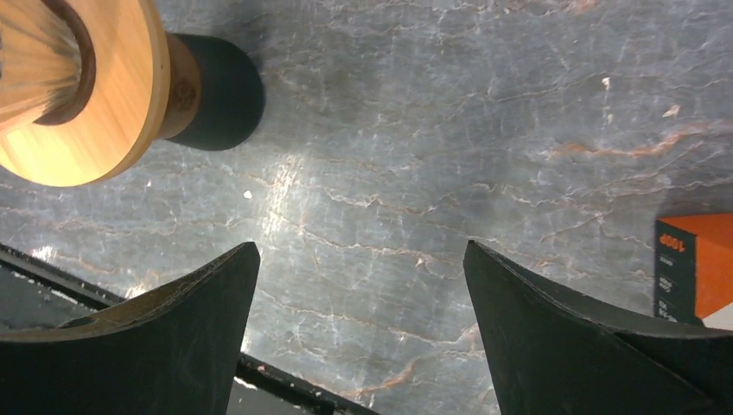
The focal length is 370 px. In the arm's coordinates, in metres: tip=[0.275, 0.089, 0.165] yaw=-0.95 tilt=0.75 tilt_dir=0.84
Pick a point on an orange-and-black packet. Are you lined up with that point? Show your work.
Orange-and-black packet: at (696, 269)
Where the gripper would land if lowered vertically: (399, 200)
Error right in the picture ≈ 0.190 m
Error up in the picture ≈ -0.033 m
Picture right, in the arm's axes = (cos(yaw), sin(yaw)) = (cos(-0.95), sin(-0.95)) = (0.582, -0.813)
Picture up, in the arm's axes = (-sin(yaw), cos(yaw)) = (0.813, 0.582)
Move = error right · picture right + error up · picture up = 0.190 · (0.582, -0.813) + (-0.033) · (0.813, 0.582) = (0.084, -0.174) m
Goal = tip + move = (0.275, 0.089) + (0.084, -0.174) = (0.359, -0.085) m
Distance to move = √(0.084² + (-0.174)²) = 0.193 m
Lined up (within 0.02 m)? 0.193 ≥ 0.02, so no
